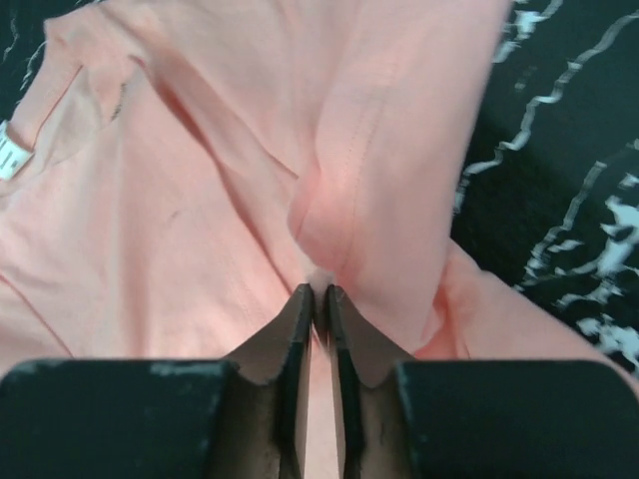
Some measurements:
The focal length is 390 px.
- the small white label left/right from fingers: left: 190mm
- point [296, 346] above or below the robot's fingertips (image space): below
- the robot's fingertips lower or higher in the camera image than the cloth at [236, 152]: lower
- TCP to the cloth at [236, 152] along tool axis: 88mm
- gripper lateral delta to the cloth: left: 44mm
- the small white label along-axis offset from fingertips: 115mm
